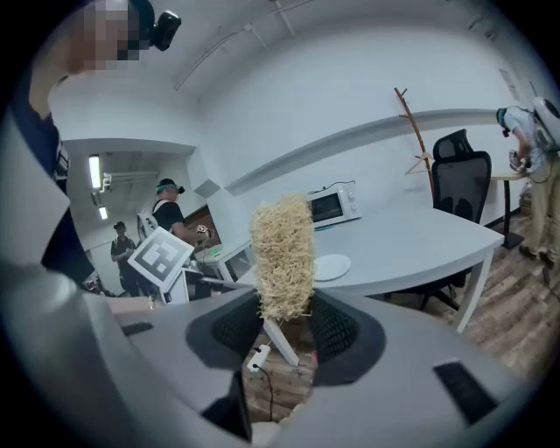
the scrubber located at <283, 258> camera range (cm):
9.7
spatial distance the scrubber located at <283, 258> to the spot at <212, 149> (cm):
198.3
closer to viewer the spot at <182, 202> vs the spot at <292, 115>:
spot at <292, 115>
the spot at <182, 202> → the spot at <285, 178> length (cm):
196.8
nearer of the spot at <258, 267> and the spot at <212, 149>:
spot at <258, 267>
